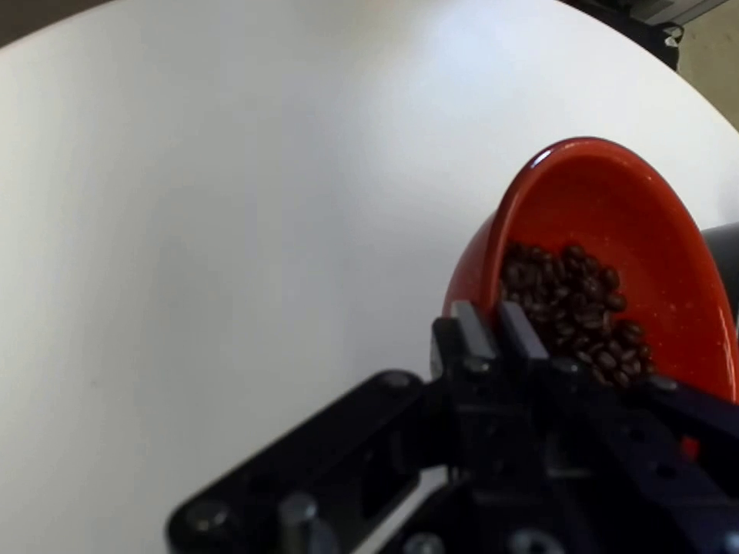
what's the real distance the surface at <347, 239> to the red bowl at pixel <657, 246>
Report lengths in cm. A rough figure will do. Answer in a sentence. The vector from the surface at <347, 239> to the red bowl at pixel <657, 246> has a length of 15 cm.
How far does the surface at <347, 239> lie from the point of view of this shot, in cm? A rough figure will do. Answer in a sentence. The camera is separated from the surface at <347, 239> by 31 cm.
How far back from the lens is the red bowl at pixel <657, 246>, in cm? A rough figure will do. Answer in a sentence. From the lens, the red bowl at pixel <657, 246> is about 24 cm away.
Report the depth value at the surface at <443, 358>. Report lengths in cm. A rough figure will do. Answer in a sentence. The image puts the surface at <443, 358> at a depth of 14 cm.
